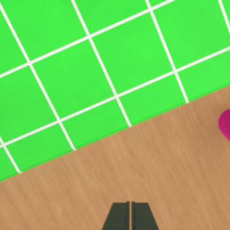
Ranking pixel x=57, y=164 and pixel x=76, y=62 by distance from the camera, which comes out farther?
pixel x=57, y=164
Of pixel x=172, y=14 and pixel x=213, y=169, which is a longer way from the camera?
pixel x=213, y=169
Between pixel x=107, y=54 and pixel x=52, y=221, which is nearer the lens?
pixel x=107, y=54
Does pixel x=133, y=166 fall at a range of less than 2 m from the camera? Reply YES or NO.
YES
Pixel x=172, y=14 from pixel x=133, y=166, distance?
0.880 m
